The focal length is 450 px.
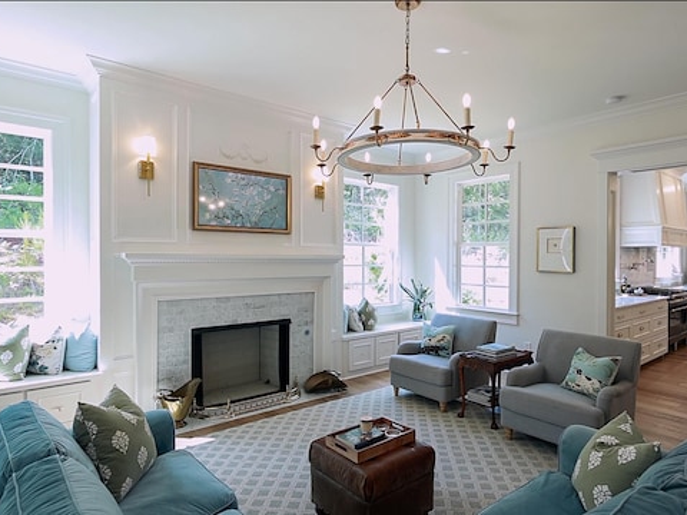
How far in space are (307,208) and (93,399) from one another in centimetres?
262

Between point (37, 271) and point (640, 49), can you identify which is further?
point (37, 271)

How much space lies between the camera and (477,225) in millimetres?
5905

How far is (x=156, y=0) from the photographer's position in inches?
105

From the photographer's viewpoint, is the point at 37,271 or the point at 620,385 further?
the point at 37,271

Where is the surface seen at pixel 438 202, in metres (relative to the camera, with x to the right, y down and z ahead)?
(1.37, -0.79, 6.33)

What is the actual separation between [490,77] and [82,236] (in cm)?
379

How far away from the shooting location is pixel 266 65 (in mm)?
3588

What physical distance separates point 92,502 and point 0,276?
3356 millimetres

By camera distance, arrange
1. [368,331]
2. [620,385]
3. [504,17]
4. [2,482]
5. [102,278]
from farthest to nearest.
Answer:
[368,331]
[102,278]
[620,385]
[504,17]
[2,482]

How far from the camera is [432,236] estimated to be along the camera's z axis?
21.0ft

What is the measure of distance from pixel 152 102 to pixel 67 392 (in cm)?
248

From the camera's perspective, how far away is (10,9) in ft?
9.42

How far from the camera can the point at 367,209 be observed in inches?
245

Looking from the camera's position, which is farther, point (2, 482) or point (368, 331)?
point (368, 331)

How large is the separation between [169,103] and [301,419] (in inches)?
120

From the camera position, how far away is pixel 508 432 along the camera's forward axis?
3.63 meters

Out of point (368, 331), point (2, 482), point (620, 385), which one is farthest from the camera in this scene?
point (368, 331)

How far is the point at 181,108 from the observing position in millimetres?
4119

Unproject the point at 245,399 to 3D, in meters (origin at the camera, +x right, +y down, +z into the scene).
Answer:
(-0.95, 1.39, 4.43)

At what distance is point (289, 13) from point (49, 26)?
5.38 ft

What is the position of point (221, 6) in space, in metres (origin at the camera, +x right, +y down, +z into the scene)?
(-0.73, -1.50, 2.73)

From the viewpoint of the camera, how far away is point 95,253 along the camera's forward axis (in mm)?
3823
